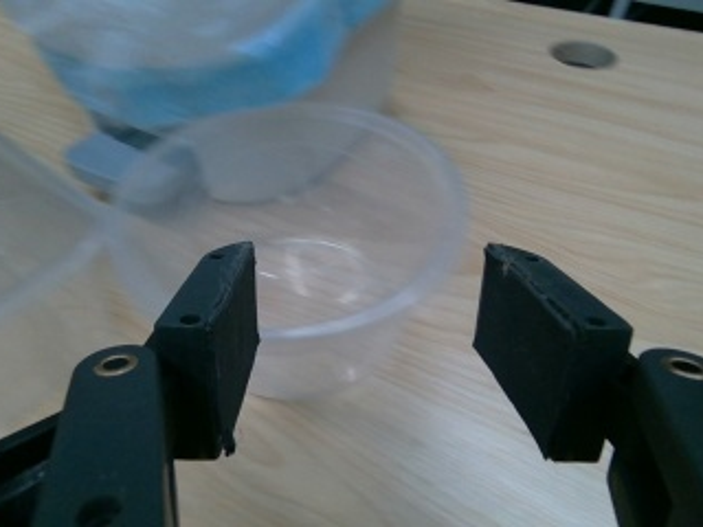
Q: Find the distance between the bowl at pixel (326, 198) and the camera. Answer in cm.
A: Maybe 24.8 centimeters.
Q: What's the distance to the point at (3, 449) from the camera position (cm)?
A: Around 5.9 centimeters.
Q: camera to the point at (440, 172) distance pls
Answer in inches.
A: Approximately 7.0 inches.
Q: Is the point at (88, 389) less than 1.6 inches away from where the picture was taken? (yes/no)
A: No.
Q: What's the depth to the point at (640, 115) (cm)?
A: Looks like 32.2 centimeters.
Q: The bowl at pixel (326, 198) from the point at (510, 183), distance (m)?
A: The distance is about 0.105 meters.
